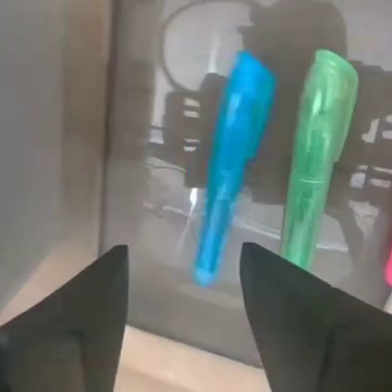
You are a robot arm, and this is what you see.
How far above or below the gripper's pointing line is the blue marker near (231, 164) in the wrist camera image?
Answer:
I'd say 2.4 centimeters up.
Fingertips to the green marker near (318, 154): how far?
Answer:
5.5 centimeters.
How far does the blue marker near (231, 164) sit to either side of the jaws?
Answer:
Roughly 1.7 centimeters to the right for the blue marker near (231, 164).
